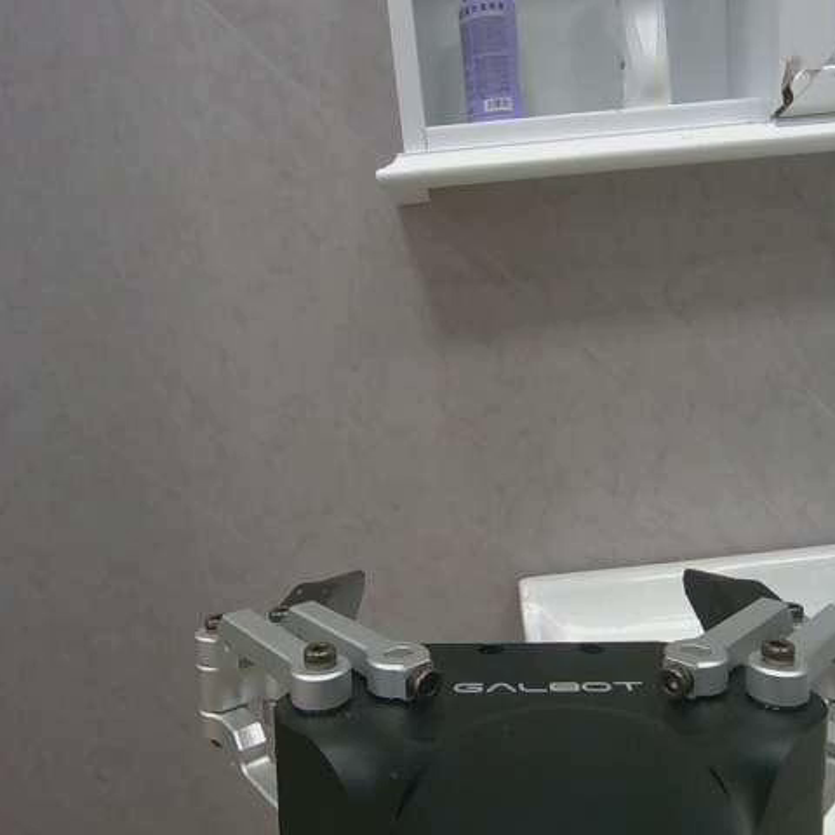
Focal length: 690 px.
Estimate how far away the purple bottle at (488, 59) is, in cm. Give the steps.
True span ≈ 4.1 cm
Edges: (463, 61), (517, 57)
Apparent span = √((517 - 463)² + (61 - 57)²) = 54 px
Depth = focal length × true span / apparent span = 690 × 4.1 / 54 = 52.4 cm
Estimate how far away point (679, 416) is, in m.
0.658
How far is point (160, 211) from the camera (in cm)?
60.8
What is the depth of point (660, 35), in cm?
51.0
